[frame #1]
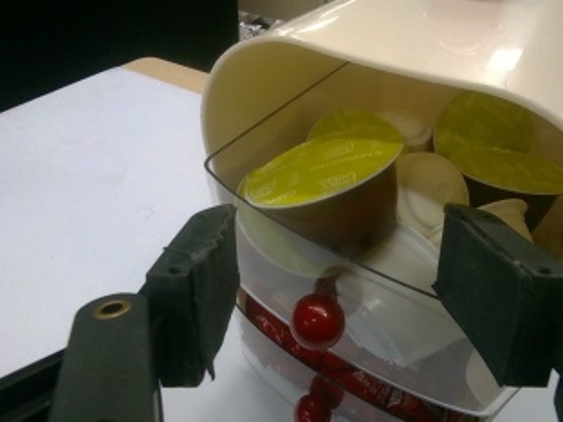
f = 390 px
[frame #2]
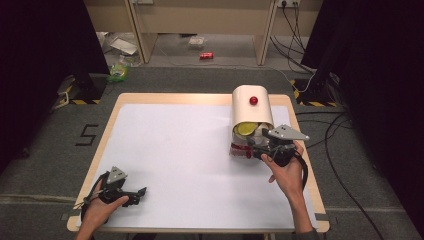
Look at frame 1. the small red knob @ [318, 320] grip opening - 1.3 centimetres
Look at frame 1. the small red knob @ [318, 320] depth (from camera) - 9.6 centimetres
